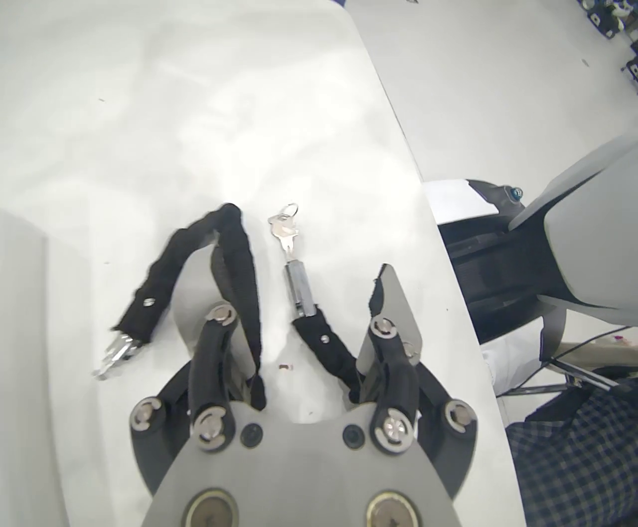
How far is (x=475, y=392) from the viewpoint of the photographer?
23.6 cm

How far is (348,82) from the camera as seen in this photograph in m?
0.310

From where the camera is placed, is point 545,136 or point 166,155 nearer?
point 166,155

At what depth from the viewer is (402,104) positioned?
1218 mm

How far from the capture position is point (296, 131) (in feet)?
0.885

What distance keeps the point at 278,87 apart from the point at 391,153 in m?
0.158

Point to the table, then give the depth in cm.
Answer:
[148, 125], 22.9 cm

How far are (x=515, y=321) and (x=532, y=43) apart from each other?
9.733ft

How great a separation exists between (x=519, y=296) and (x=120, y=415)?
82.0 cm

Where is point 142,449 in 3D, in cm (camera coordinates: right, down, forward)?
(-4.5, 5.1, 6.2)

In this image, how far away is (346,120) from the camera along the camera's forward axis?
292mm

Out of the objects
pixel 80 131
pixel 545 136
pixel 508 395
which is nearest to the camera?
pixel 80 131

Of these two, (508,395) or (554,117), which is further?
(554,117)

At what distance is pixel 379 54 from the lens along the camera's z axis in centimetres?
128.6

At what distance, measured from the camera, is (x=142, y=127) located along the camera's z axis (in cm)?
22.7

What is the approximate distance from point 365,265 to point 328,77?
0.254m

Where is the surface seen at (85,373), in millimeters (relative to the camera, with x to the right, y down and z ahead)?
(-163, 78, 167)

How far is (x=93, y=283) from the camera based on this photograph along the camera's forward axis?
0.603 feet
